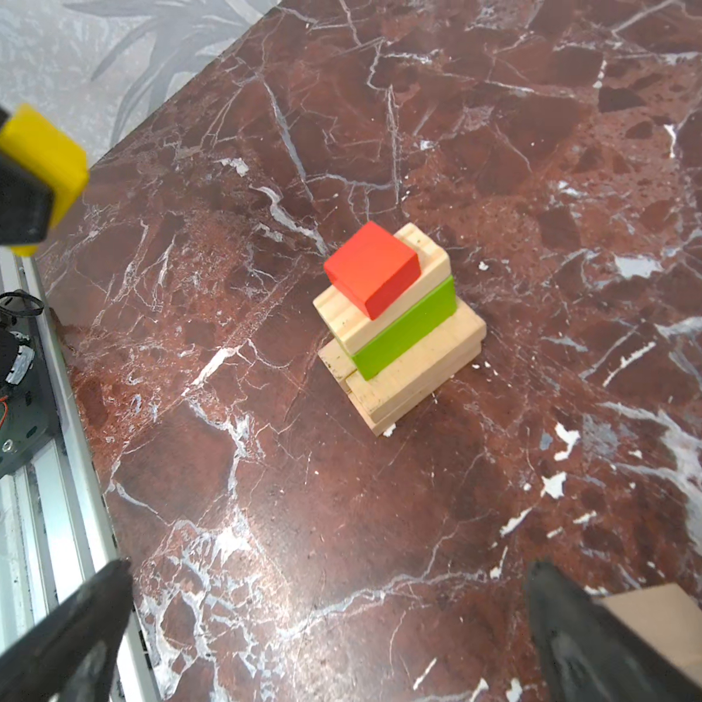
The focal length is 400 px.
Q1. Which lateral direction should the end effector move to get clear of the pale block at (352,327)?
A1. Left

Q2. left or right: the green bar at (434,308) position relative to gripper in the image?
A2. Right

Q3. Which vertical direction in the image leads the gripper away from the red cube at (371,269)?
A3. Down

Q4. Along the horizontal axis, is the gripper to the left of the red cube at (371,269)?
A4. Yes

